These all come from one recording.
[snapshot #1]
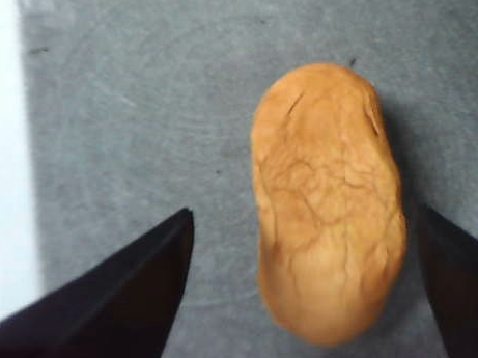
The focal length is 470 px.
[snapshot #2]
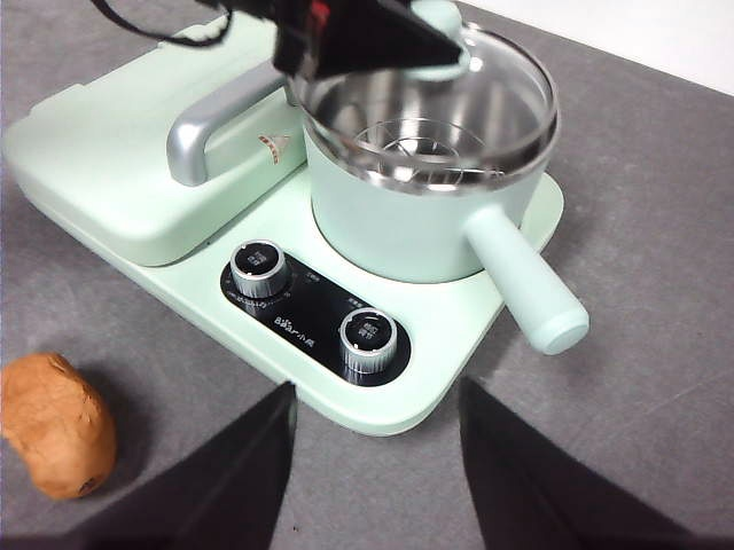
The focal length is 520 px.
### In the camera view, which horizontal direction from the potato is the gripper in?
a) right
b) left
a)

